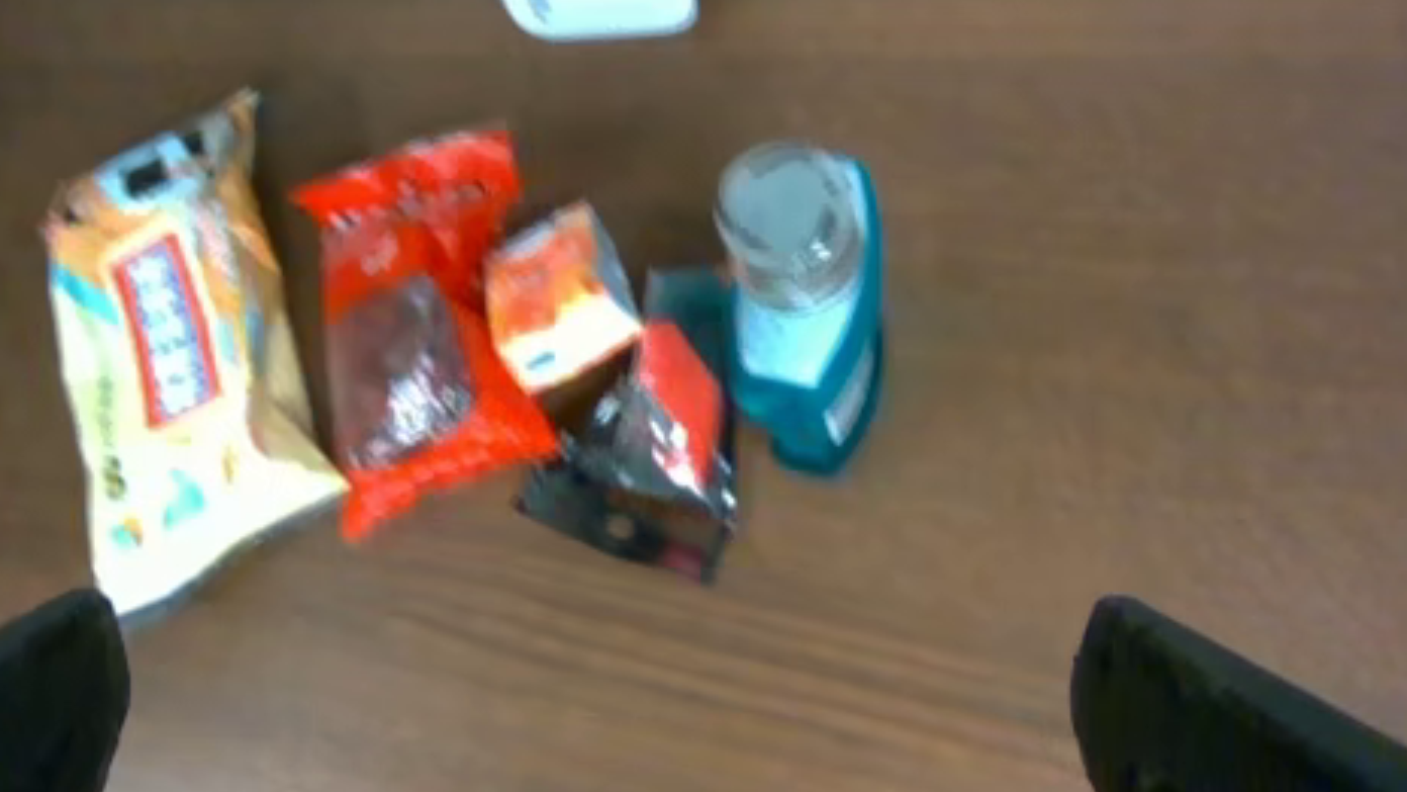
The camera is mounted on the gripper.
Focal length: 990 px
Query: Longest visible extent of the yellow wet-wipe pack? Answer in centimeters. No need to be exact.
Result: 19 cm
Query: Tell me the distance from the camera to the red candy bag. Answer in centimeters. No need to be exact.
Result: 38 cm
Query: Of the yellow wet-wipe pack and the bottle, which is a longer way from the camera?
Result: the yellow wet-wipe pack
